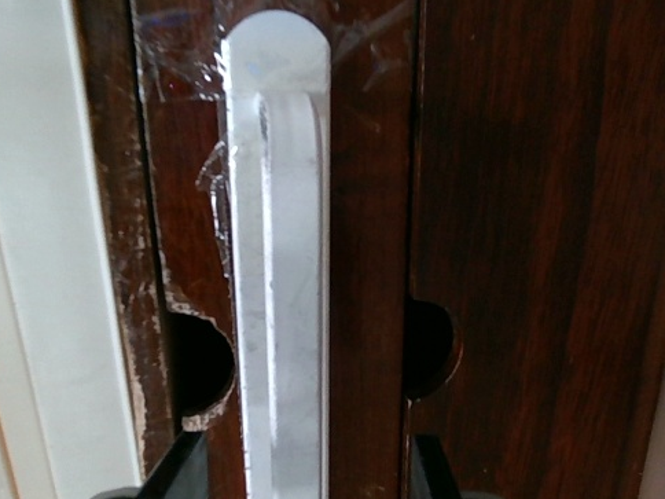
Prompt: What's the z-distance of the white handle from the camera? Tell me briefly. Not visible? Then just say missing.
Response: Approximately 15.3 centimeters.

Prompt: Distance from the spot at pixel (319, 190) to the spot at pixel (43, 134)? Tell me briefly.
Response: Roughly 7.5 centimeters.

